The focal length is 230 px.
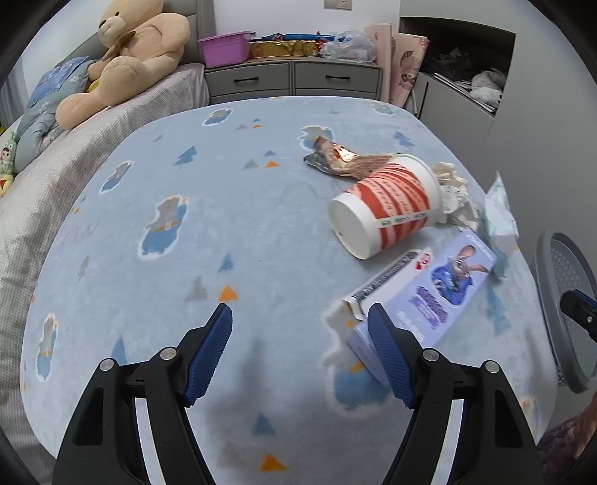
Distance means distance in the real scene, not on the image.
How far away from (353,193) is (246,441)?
7.44 inches

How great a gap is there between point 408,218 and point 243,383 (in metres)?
0.166

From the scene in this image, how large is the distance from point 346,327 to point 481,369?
104mm

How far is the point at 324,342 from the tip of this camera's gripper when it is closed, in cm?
3.8

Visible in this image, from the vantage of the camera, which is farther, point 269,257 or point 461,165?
point 461,165

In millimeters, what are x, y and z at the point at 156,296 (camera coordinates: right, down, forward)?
(-124, 36, 168)

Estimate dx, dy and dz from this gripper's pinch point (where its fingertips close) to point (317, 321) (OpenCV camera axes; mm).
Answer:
(13, 13, 29)

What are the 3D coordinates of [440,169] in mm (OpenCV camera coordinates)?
(156, -95, 206)

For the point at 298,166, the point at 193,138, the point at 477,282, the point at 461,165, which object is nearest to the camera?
the point at 477,282

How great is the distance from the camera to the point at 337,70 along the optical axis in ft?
2.891

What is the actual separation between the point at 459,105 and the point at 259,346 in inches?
41.83

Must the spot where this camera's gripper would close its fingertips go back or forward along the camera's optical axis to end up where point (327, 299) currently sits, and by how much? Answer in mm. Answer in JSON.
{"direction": "forward", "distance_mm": 39}

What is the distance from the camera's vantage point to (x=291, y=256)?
0.627ft

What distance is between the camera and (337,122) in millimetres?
346

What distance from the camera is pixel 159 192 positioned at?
24.7cm

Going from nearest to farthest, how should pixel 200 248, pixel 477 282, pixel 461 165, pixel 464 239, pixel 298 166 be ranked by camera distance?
pixel 477 282, pixel 464 239, pixel 200 248, pixel 298 166, pixel 461 165

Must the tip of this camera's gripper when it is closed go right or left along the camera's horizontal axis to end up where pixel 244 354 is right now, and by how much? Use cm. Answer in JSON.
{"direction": "left", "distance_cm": 3.8}

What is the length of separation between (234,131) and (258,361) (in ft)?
1.134

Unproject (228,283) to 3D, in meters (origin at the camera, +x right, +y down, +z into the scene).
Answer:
(-0.057, 0.023, 0.177)

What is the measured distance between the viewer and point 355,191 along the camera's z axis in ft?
0.526

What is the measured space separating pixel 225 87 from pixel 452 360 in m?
1.336

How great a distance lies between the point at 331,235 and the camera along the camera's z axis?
0.669 ft

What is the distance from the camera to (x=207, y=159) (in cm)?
28.3

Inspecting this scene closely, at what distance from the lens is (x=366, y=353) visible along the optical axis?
13.0 centimetres

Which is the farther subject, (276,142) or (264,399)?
(276,142)

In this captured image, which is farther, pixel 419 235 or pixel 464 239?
pixel 419 235

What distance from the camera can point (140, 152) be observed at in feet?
1.061
